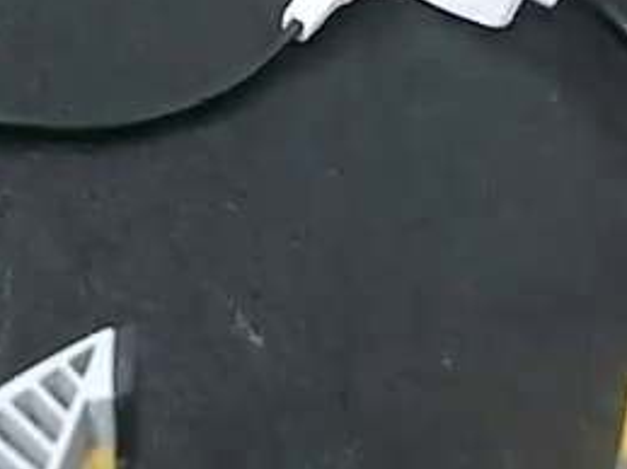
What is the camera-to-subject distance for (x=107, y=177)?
0.220 m

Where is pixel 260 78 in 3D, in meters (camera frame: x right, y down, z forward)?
(-0.012, -0.036, 0.251)

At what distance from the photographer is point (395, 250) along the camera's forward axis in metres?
0.234

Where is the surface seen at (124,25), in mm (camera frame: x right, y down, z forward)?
(-43, -48, 248)

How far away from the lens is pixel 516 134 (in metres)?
0.268

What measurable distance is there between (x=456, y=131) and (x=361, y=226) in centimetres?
4.2

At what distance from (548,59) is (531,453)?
116mm

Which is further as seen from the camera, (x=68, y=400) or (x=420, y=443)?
(x=420, y=443)

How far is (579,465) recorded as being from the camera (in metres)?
0.217

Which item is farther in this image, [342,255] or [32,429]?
[342,255]

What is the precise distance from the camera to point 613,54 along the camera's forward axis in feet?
0.982

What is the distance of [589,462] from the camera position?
0.714 ft

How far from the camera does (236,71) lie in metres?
0.251

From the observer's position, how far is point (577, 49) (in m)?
0.296

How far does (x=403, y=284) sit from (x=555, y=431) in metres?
0.040

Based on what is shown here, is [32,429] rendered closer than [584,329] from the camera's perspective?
Yes

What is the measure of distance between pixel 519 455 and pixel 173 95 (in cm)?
10.3

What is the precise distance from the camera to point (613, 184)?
0.268 meters

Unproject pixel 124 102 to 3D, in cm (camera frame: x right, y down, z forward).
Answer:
(-4.1, -2.9, 23.4)

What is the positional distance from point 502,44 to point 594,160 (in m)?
0.039

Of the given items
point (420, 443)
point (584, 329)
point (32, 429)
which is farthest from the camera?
point (584, 329)

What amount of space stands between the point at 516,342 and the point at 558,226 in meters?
0.036

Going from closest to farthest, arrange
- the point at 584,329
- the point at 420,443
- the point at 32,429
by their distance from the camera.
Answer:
1. the point at 32,429
2. the point at 420,443
3. the point at 584,329
